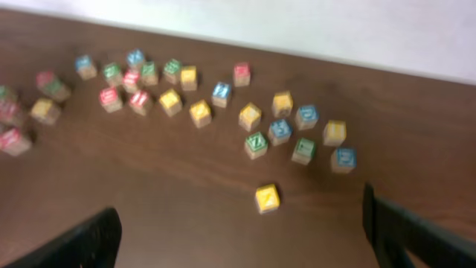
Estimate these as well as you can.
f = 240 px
Judged from the camera's view, is the sentence 'the yellow cube at (281, 107) is not on the gripper's left' false or true?
a. false
b. true
b
Starting at the block at (266, 196) and applying the offset to the red-faced cube at (139, 103) twice, on which side of the red-faced cube at (139, 103) do you land, left or right?
a. left
b. right
a
Rotate this image 180 degrees: would the red-faced cube at (139, 103) then appear lower than the block at (266, 196)?
a. no
b. yes
b
To have a horizontal scan of the image reach the block at (266, 196) before the red-faced cube at (139, 103), should it begin at the left or right edge?
a. left
b. right
b
